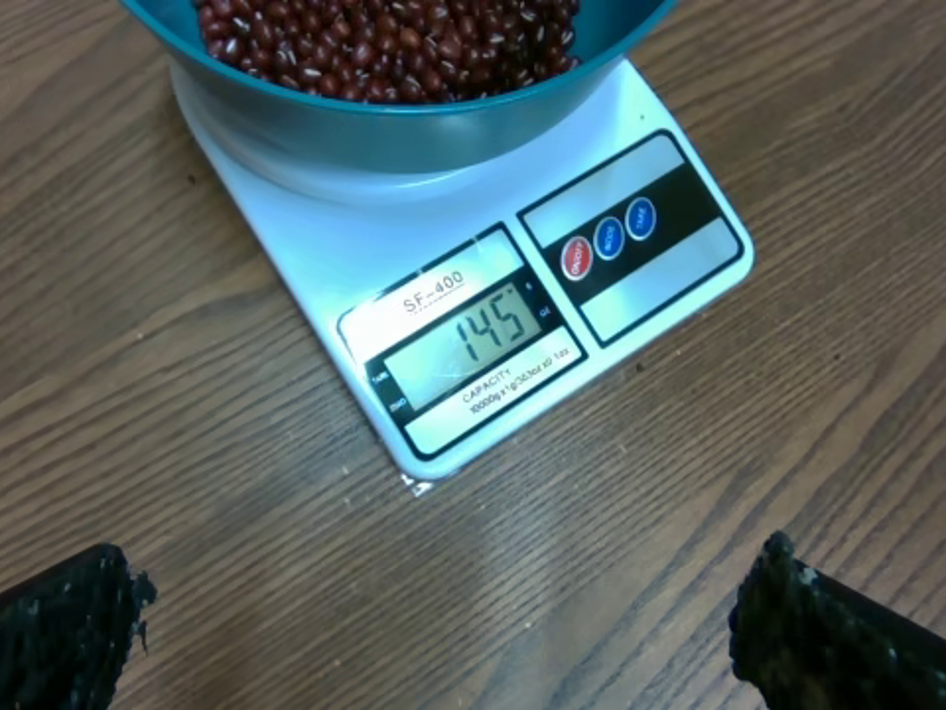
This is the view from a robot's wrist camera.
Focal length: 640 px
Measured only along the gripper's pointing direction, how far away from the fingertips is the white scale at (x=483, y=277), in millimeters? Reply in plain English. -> For the fingertips to be even with the white scale at (x=483, y=277), the arm must advance 139 millimeters.
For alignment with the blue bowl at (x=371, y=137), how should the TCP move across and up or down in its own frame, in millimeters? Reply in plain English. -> The sideways and vertical offset from the gripper's axis to the blue bowl at (x=371, y=137) is 18 millimeters to the left and 52 millimeters up.
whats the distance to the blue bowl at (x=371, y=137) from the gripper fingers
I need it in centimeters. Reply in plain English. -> The distance from the fingertips to the blue bowl at (x=371, y=137) is 10.7 centimeters.
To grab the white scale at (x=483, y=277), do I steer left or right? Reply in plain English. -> The white scale at (x=483, y=277) is positioned to the gripper's right.
